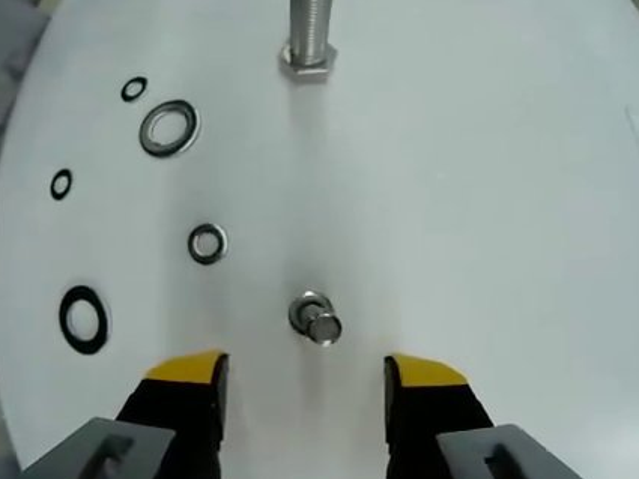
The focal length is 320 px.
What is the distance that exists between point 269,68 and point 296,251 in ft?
0.348

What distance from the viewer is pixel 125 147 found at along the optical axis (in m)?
0.147

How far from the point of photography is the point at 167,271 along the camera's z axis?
13.8 centimetres

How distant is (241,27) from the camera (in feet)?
0.549

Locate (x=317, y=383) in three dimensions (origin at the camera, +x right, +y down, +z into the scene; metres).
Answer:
(0.000, 0.065, 0.134)

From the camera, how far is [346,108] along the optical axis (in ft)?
0.527

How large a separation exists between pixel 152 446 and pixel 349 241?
0.116 m

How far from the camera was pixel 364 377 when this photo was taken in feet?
0.446

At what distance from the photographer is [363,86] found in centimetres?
16.4

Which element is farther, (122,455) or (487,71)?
(487,71)

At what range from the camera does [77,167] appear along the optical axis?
142mm

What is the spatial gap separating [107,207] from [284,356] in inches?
4.62

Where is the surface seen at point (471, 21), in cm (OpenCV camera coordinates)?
(12.5, -16.8, 18.8)

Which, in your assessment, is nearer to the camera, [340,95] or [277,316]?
[277,316]

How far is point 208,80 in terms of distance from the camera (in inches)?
6.22

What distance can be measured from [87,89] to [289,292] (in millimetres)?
184

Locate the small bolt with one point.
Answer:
[314,319]

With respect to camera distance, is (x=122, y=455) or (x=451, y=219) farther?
(x=451, y=219)
